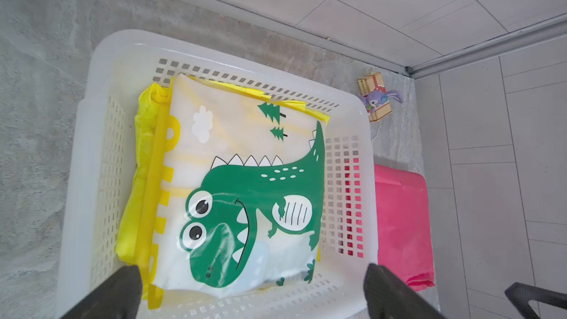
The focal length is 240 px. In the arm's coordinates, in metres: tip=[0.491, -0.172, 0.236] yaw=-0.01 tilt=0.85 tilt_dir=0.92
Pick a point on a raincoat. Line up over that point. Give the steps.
Raincoat: at (243, 194)
Going straight down, the gripper lands at: (166, 220)
Offset right in the picture: about 0.075 m
Offset up in the picture: about 0.018 m
Picture right, in the arm's axes = (cos(yaw), sin(yaw)) = (cos(-0.01), sin(-0.01)) = (1.000, -0.010)
Picture up, in the arm's axes = (-sin(yaw), cos(yaw)) = (0.010, 1.000)
Move = offset right * picture right + offset up * picture up = 0.075 * (1.000, -0.010) + 0.018 * (0.010, 1.000) = (0.075, 0.017) m
Goal = tip + move = (0.491, -0.172) + (0.075, 0.017) = (0.566, -0.155) m
Length of the move = sqrt(0.075^2 + 0.017^2) = 0.077 m
Lined up to begin with (within 0.02 m)? 0.077 >= 0.02, so no
